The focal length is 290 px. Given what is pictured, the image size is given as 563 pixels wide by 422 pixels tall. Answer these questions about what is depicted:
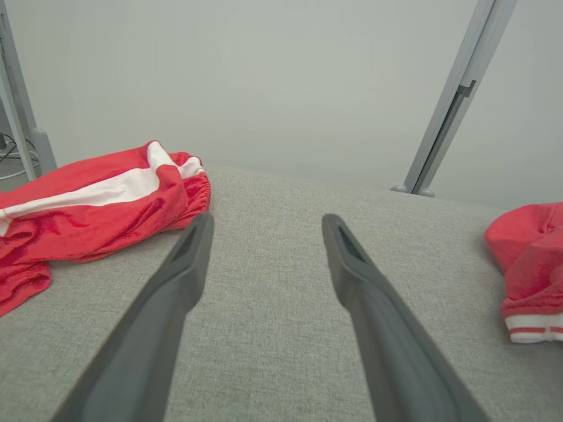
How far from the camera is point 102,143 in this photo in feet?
2.466

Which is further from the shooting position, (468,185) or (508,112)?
(468,185)

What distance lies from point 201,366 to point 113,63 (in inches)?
27.98

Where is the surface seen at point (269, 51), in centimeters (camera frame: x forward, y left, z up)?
(59.2, 2.6, 33.6)

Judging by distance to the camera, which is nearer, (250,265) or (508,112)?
(250,265)

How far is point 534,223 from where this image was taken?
332 millimetres

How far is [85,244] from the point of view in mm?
233

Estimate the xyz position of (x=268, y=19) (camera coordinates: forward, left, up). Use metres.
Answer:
(0.560, 0.027, 0.384)

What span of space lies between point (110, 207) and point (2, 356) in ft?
0.445

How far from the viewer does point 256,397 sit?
0.174m

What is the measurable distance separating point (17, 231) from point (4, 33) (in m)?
0.724

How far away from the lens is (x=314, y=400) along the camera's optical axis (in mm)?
176

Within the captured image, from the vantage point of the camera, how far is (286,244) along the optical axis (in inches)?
11.28

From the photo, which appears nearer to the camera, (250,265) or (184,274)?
(184,274)

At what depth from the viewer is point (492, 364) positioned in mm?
207

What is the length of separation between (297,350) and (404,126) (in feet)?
1.965

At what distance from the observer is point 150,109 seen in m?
0.685
